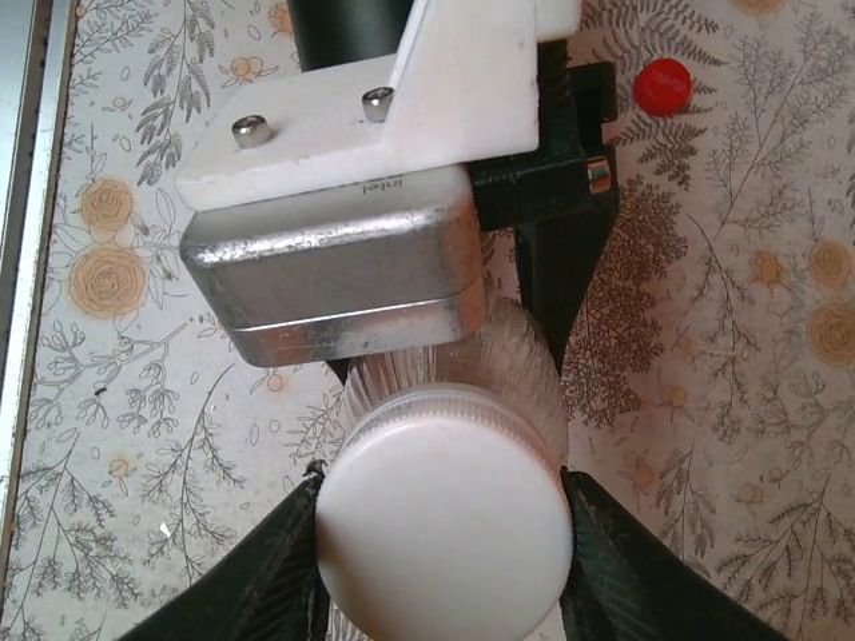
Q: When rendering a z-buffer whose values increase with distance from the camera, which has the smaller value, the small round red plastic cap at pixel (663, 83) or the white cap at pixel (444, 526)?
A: The white cap
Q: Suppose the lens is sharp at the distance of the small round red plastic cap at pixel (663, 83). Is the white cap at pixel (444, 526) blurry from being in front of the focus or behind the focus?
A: In front of the focus
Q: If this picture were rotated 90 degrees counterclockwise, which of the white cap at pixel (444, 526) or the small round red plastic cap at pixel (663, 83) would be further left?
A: The small round red plastic cap
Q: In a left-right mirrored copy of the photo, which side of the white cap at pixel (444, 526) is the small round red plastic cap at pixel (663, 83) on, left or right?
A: Left
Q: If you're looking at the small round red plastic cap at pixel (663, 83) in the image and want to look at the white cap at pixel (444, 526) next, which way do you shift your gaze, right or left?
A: Left
